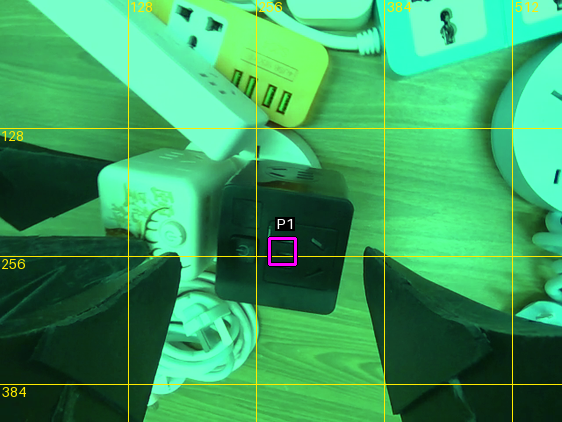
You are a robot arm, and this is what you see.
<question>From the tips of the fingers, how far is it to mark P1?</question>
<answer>8 millimeters</answer>
